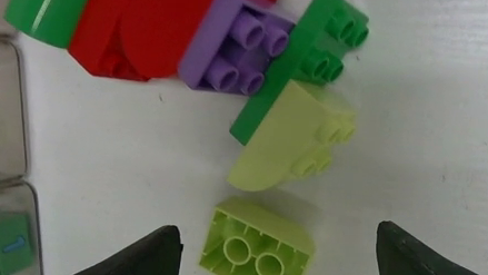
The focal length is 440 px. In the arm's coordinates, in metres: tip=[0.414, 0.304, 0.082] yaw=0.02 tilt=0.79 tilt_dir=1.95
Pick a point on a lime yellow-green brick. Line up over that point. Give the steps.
Lime yellow-green brick: pixel (309, 119)
Where the gripper would land: (319, 202)
Error right in the image ~ 0.008 m, ignoring height (the point only appears left of the landing spot because of the viewpoint)
Error up in the image ~ 0.038 m
Image right, in the arm's axes = (cos(yaw), sin(yaw)) = (cos(0.02), sin(0.02)) = (1.000, 0.020)
Image up, in the arm's axes = (-sin(yaw), cos(yaw)) = (-0.020, 1.000)
Move = error right * image right + error up * image up = 0.008 * (1.000, 0.020) + 0.038 * (-0.020, 1.000) = (0.007, 0.038) m
New position = tip + move = (0.414, 0.304) + (0.007, 0.038) = (0.421, 0.342) m
Distance to move = sqrt(0.007**2 + 0.038**2) = 0.039 m
Lined up before moving (within 0.02 m)? 0.039 >= 0.02, so no
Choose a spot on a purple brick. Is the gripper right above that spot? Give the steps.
Purple brick: pixel (242, 32)
Where the gripper would land: (319, 202)
Error right in the image ~ -0.005 m
Error up in the image ~ 0.064 m
Image right, in the arm's axes = (cos(yaw), sin(yaw)) = (cos(0.02), sin(0.02)) = (1.000, 0.020)
Image up, in the arm's axes = (-sin(yaw), cos(yaw)) = (-0.020, 1.000)
Move = error right * image right + error up * image up = -0.005 * (1.000, 0.020) + 0.064 * (-0.020, 1.000) = (-0.006, 0.064) m
New position = tip + move = (0.414, 0.304) + (-0.006, 0.064) = (0.408, 0.368) m
Distance to move = sqrt((-0.006)**2 + 0.064**2) = 0.064 m
Lined up (within 0.02 m)? 0.064 >= 0.02, so no
